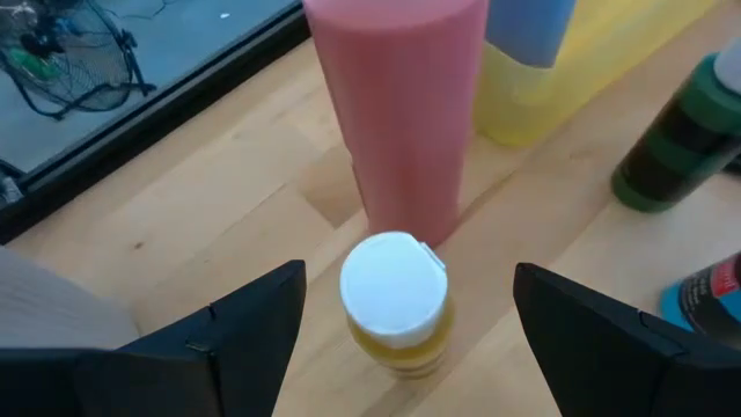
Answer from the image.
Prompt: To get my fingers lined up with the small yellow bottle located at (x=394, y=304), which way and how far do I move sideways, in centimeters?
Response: For the small yellow bottle located at (x=394, y=304): 0.5 cm left.

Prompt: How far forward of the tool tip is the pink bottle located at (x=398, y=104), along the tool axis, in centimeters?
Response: About 1.3 cm along the axis.

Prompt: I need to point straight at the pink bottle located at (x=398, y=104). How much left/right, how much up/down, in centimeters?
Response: Move 0.3 cm left and 4.8 cm up.

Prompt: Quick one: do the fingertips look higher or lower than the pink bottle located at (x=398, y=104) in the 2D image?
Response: The fingertips are lower in the 2D image.

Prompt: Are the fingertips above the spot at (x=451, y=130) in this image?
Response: No.

